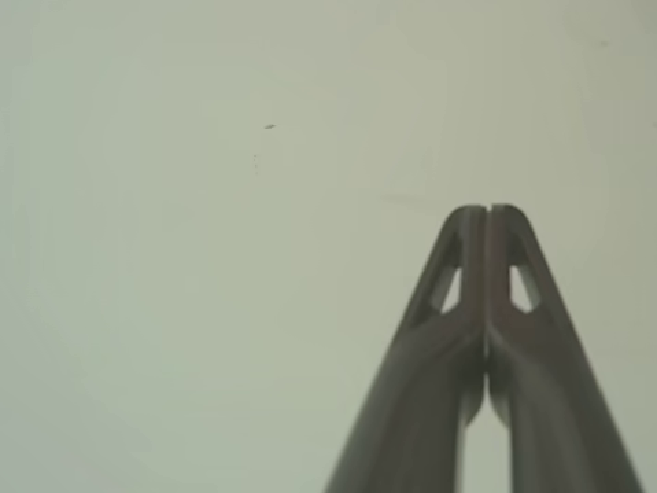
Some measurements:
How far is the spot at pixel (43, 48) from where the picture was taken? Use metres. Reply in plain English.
The spot at pixel (43, 48) has a depth from the camera of 0.644 metres.
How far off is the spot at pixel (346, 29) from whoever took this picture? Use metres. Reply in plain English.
In camera coordinates, the spot at pixel (346, 29) has a depth of 0.607 metres.
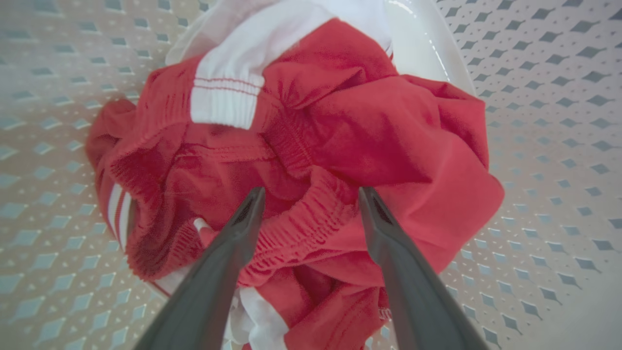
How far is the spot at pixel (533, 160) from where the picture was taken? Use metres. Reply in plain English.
The spot at pixel (533, 160) has a depth from the camera of 0.139 metres.
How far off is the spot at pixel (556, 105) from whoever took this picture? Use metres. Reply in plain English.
In camera coordinates, the spot at pixel (556, 105) has a depth of 0.122 metres.
